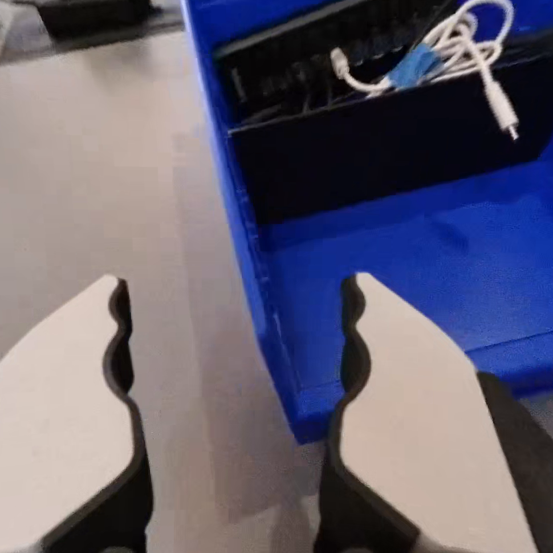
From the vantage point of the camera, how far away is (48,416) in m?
0.075

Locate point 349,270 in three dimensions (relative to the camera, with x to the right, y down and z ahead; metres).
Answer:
(0.041, -0.001, 0.277)

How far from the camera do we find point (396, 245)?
28.5 cm

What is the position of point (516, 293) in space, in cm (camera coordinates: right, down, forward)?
(12.8, 1.1, 26.0)

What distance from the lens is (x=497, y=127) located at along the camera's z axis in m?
0.280

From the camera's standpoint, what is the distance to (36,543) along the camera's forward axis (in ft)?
0.184

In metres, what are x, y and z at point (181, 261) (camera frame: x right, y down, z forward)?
(-0.063, -0.007, 0.294)

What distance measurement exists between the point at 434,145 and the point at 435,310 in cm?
9.7

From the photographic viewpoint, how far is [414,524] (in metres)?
0.062

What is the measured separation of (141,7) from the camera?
494mm

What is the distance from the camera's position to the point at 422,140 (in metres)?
0.276

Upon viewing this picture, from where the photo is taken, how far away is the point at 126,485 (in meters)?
0.065

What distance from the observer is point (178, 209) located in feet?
1.056
